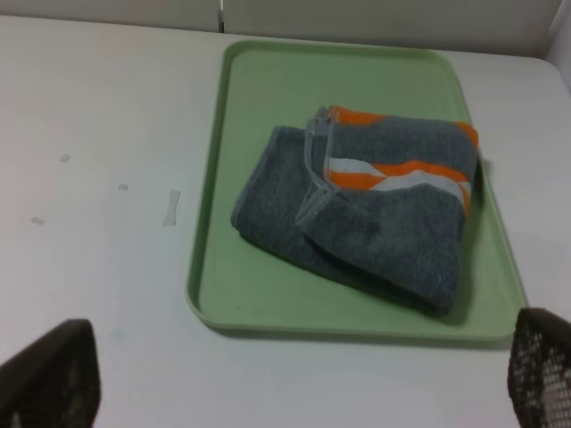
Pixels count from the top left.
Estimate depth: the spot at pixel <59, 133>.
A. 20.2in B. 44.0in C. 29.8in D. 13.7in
A
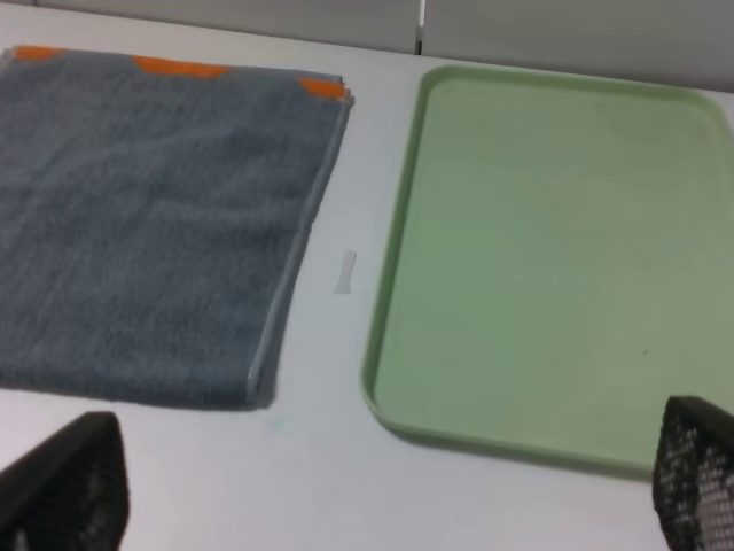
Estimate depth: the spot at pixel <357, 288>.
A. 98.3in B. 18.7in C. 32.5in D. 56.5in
B
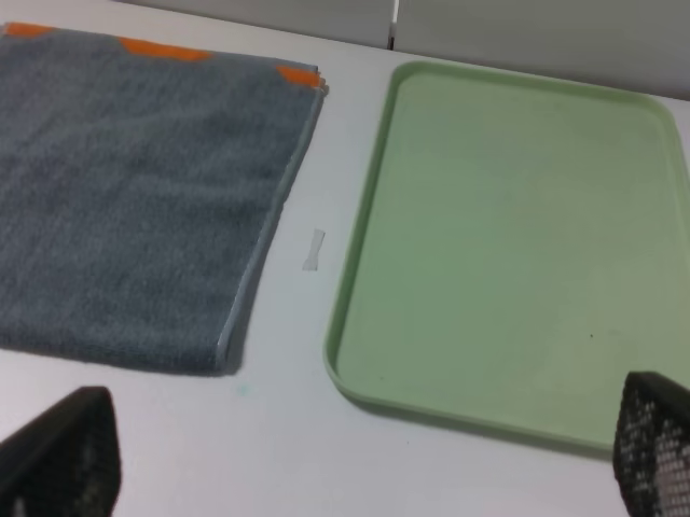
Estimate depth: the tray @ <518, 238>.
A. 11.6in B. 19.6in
B
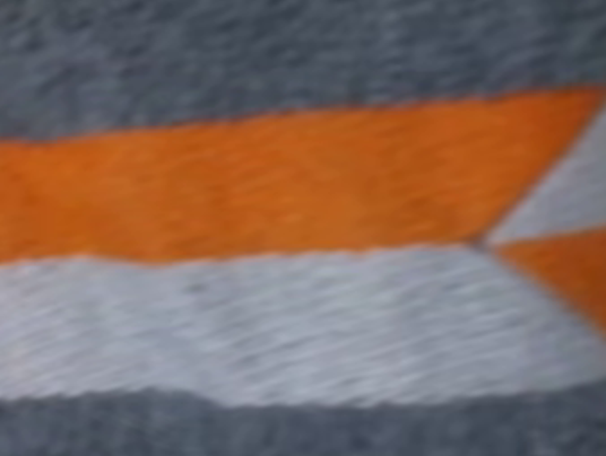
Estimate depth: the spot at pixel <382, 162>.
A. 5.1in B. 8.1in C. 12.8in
A
